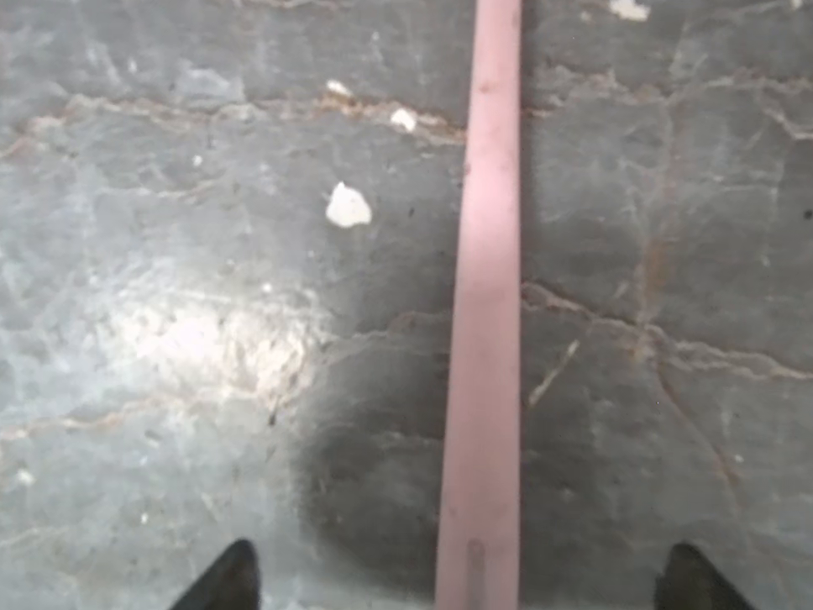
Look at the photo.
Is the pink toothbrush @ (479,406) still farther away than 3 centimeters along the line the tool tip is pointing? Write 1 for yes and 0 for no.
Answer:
0
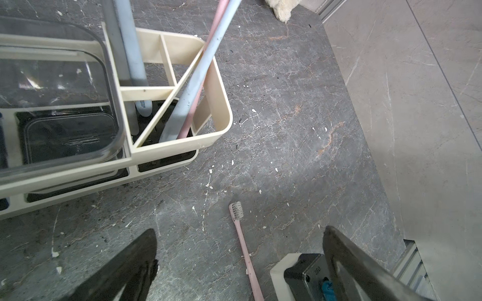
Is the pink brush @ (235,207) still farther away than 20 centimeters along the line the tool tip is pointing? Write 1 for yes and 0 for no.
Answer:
0
